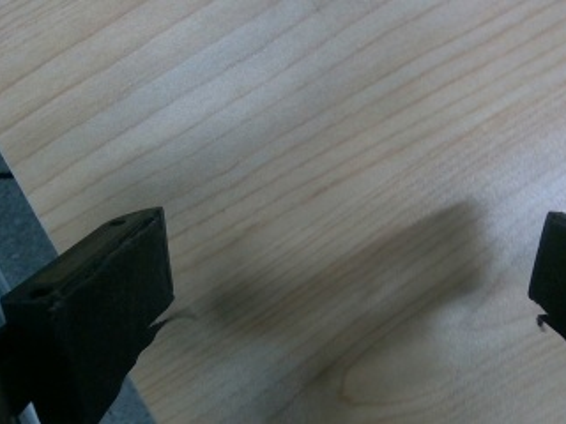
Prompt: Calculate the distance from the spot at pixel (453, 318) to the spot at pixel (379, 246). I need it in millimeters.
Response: Around 32 mm, point to point.

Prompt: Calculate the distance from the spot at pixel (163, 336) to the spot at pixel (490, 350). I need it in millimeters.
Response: Around 105 mm, point to point.

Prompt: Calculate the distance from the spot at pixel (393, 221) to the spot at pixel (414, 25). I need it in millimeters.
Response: Around 59 mm, point to point.

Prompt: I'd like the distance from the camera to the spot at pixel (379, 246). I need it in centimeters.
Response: 12 cm, roughly.

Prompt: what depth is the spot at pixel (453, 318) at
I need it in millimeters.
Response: Its depth is about 115 mm.

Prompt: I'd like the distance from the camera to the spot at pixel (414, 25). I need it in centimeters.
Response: Estimated at 11 cm.

